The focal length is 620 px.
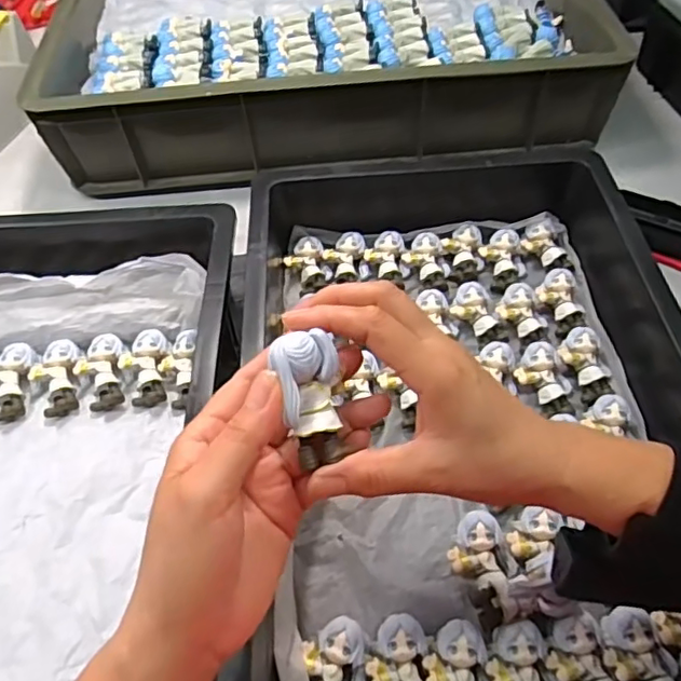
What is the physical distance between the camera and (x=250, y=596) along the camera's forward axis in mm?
267

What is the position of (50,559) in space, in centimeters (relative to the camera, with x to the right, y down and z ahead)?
(-18.7, 14.0, 41.6)

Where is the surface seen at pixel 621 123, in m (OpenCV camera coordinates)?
(0.295, -0.228, 0.621)

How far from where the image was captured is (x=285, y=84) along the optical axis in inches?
21.78

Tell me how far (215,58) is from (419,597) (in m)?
0.542

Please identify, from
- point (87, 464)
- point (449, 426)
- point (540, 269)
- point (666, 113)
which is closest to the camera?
point (449, 426)

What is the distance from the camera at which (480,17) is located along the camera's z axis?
0.646 metres

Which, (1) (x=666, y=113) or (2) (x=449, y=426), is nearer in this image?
(2) (x=449, y=426)

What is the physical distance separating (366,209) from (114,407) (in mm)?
280

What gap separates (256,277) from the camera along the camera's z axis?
450 millimetres

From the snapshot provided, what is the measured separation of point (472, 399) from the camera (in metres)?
0.280

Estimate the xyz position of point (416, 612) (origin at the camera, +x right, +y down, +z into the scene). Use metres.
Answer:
(0.047, 0.166, 0.392)

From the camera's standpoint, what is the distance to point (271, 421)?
0.259 meters

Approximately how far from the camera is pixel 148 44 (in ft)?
2.114

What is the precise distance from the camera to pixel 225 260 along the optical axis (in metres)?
0.462

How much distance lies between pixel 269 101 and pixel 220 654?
1.540 feet

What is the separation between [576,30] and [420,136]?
21.6 centimetres

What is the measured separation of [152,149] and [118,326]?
20.7 cm

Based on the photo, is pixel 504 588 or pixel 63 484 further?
pixel 63 484

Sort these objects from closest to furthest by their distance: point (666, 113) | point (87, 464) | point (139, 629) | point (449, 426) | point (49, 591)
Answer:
point (139, 629) → point (449, 426) → point (49, 591) → point (87, 464) → point (666, 113)

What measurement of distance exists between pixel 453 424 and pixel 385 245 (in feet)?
0.953

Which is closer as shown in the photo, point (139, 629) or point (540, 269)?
point (139, 629)

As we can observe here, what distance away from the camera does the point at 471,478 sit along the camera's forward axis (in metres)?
0.281
